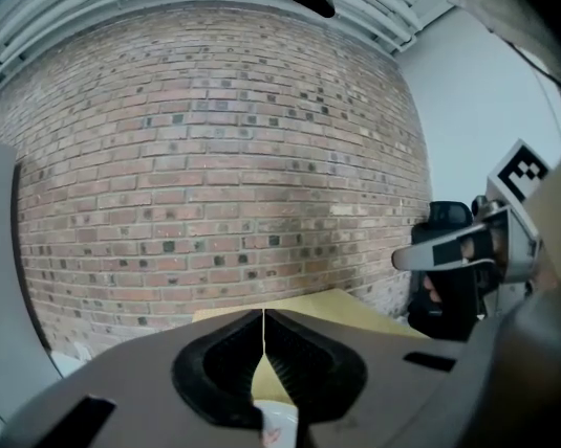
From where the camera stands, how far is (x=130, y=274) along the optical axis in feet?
1.324

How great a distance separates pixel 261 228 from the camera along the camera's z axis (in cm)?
57.0

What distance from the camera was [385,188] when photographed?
31.27 inches

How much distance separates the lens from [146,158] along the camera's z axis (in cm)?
41.9

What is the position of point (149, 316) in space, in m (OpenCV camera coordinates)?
(-0.490, 0.355, 0.423)

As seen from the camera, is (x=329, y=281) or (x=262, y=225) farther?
(x=329, y=281)

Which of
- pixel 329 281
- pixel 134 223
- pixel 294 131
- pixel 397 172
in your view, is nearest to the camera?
pixel 134 223

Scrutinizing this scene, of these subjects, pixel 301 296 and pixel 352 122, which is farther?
pixel 352 122

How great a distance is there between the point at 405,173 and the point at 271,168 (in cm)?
89.3

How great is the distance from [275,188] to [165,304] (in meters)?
0.601

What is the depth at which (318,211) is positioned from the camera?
64.9cm

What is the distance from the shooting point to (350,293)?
72.8 cm

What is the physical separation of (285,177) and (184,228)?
416 millimetres

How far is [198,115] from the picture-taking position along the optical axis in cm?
47.7

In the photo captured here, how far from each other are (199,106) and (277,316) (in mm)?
707

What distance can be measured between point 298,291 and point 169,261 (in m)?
0.514

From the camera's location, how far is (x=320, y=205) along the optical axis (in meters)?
0.651

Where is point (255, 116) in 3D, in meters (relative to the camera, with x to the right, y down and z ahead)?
(-0.090, -0.425, 0.550)

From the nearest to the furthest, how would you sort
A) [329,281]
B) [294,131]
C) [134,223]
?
[134,223]
[294,131]
[329,281]

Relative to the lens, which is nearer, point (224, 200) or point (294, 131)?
point (224, 200)

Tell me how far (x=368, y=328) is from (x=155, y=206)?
30.51 inches

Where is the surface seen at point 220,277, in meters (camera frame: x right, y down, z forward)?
(-0.213, 0.195, 0.522)

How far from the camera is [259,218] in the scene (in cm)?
56.6
